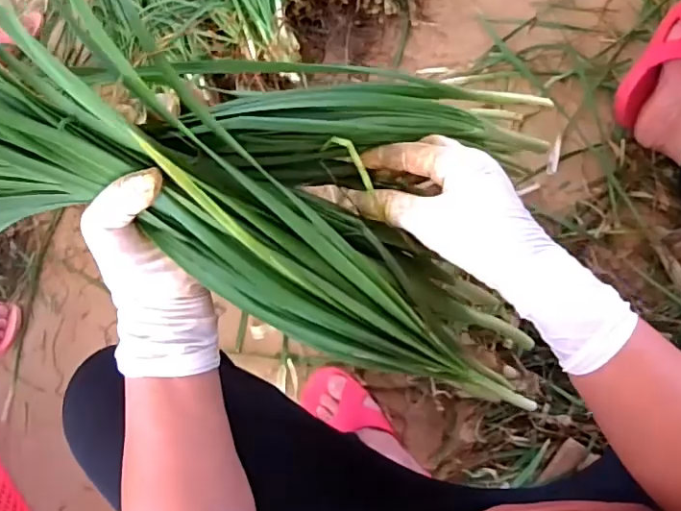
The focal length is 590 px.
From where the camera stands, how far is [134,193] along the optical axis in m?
0.30

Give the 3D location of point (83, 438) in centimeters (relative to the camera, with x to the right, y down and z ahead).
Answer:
(-19.8, 14.1, 40.9)

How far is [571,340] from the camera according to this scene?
31.5 cm

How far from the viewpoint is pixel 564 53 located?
770mm

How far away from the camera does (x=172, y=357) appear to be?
0.34 meters

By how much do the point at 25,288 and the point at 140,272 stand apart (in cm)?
74.3

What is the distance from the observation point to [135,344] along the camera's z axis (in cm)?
34.3

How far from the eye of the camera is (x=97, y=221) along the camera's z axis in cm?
31.4

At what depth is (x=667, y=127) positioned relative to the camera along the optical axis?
0.65m

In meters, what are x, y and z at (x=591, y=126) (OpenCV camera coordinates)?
(0.332, -0.171, 0.723)

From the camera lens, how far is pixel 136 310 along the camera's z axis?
338 mm

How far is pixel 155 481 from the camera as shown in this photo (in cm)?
33.6

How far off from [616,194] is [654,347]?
0.44 metres

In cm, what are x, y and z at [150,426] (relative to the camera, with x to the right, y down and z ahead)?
(-11.8, 10.5, 34.0)

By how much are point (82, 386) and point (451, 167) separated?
319 millimetres
